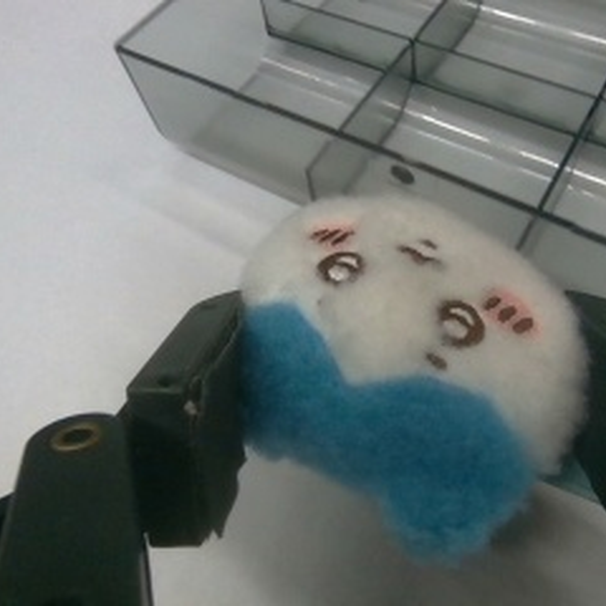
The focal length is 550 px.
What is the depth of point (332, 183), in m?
0.148
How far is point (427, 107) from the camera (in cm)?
18.6
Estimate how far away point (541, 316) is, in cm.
7.4
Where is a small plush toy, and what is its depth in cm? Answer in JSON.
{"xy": [415, 349], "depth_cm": 6.8}
